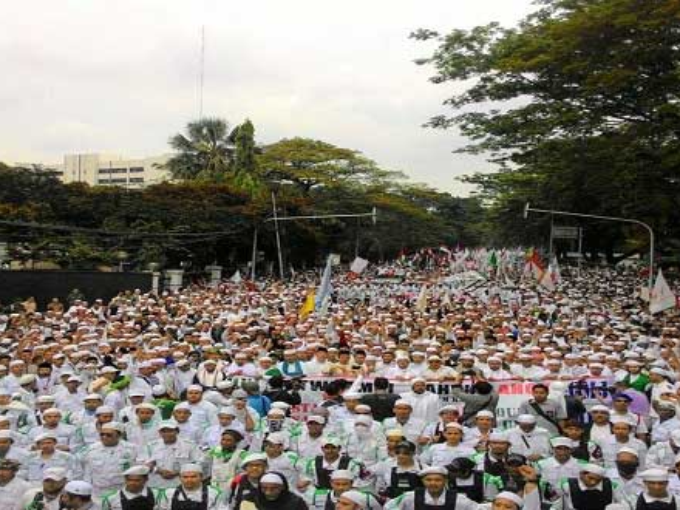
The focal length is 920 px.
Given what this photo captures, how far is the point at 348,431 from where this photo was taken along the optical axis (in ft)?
28.6

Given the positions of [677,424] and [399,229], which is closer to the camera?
[677,424]

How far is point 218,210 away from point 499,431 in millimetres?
37945

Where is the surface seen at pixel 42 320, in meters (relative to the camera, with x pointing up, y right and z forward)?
(-1.29, -5.83, 18.02)

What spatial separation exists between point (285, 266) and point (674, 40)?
112 feet

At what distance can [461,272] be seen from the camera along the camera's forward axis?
3915 centimetres

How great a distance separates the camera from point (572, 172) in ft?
96.4

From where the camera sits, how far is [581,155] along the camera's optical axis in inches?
1094

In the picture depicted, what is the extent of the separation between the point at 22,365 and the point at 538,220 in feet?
142

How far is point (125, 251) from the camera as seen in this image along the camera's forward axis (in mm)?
40376

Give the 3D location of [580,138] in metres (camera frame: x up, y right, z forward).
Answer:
(3.49, 7.20, 27.71)

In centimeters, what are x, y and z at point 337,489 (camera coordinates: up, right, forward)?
(-175, -2, 689)

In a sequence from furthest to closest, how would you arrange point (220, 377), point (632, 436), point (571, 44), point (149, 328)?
point (571, 44)
point (149, 328)
point (220, 377)
point (632, 436)

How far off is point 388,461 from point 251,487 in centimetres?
131

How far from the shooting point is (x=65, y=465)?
8.16 m

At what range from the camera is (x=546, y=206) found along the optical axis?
45323mm

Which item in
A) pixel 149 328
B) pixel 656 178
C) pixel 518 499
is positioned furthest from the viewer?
pixel 656 178

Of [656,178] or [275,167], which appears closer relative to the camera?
[656,178]

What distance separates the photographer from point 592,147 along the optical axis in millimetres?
27107

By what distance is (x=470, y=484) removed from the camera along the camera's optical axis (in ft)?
24.1

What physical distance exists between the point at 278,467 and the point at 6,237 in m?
36.5

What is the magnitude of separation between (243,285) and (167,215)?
12.0m
